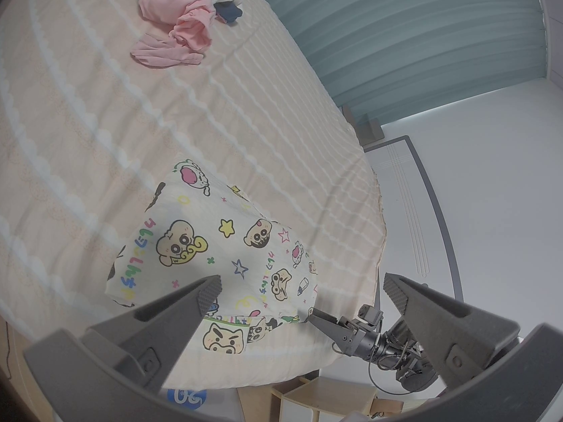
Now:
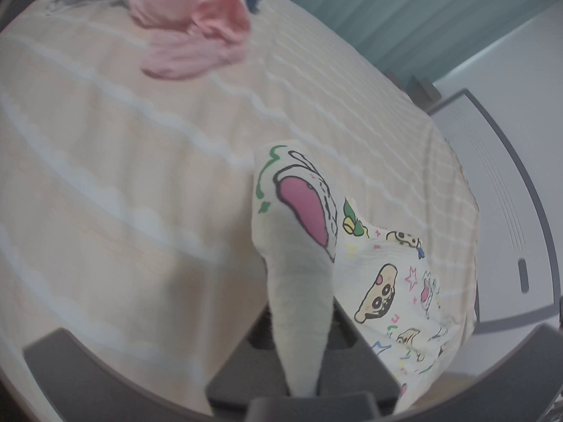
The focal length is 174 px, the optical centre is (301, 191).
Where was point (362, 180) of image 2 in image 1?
[252, 166]
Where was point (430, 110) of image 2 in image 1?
[370, 146]
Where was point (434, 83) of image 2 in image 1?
[382, 125]
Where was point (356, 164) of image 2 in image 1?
[252, 155]
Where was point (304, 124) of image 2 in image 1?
[219, 117]
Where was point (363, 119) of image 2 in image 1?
[280, 130]
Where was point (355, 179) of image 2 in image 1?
[245, 163]
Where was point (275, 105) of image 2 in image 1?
[203, 99]
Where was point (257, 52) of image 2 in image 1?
[211, 59]
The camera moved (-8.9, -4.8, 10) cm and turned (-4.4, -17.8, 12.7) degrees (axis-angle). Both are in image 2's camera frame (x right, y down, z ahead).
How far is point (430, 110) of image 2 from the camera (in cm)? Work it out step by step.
In image 1: (370, 146)
Lens distortion: too large to triangulate
Depth: about 112.0 cm
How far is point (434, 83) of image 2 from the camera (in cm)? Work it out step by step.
In image 1: (382, 125)
Lens distortion: too large to triangulate
Depth: about 114.6 cm
